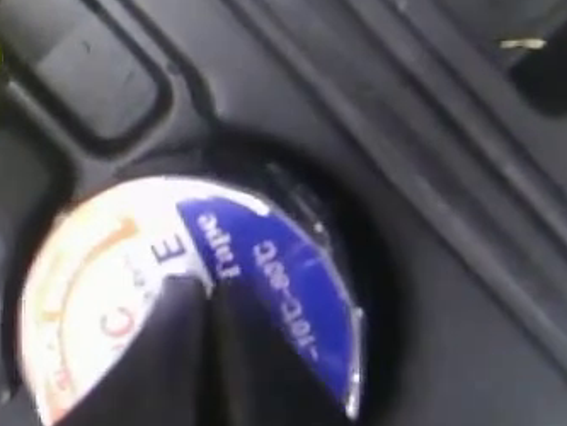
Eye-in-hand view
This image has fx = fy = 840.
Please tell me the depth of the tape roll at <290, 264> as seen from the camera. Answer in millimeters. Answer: 115 mm
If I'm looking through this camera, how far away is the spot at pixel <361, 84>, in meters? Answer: 0.122 m
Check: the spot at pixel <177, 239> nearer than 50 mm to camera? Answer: no
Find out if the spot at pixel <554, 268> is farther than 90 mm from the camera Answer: yes
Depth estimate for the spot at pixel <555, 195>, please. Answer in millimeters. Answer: 129 mm
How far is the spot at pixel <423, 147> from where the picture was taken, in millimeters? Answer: 126 mm
